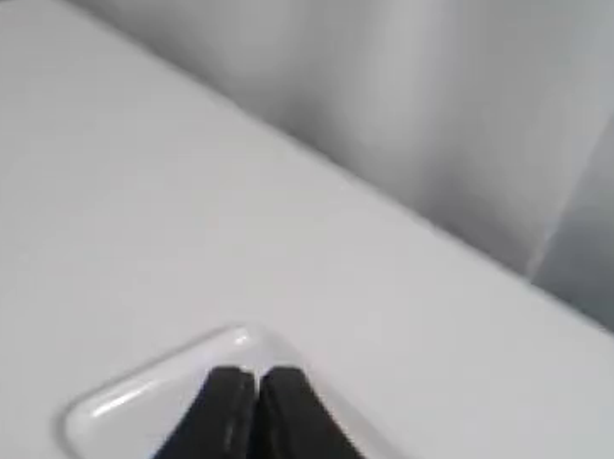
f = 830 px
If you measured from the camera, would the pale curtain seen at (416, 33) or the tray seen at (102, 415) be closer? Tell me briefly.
The tray, I think.
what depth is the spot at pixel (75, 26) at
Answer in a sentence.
It's 113.2 cm away.
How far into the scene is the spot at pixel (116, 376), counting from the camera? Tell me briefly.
Close to 63.7 cm.
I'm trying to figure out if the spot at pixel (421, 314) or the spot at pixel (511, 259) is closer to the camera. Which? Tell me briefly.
the spot at pixel (421, 314)
